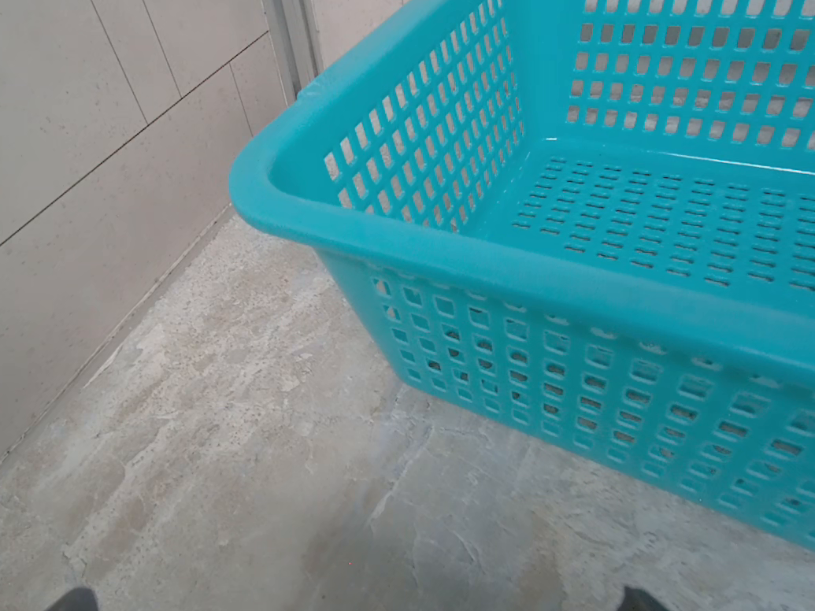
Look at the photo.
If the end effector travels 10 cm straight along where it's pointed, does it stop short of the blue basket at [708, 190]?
Yes.

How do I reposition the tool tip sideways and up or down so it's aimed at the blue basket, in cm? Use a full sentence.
In its own frame, the gripper should go toward the blue basket by 18.1 cm to the right and 1.4 cm up.

